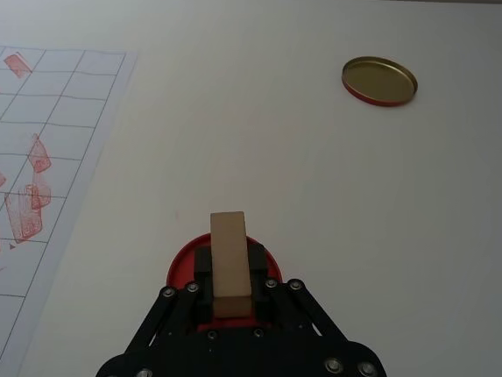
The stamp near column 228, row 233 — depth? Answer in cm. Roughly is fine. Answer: Depth: 17 centimeters.
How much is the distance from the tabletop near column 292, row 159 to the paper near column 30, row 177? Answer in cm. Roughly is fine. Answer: 19 centimeters or so.
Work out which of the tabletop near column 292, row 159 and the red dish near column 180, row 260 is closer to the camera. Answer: It's the red dish.
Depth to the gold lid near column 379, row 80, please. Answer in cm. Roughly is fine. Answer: I'd estimate 31 centimeters.
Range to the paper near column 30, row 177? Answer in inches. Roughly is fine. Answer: 9 inches, roughly.
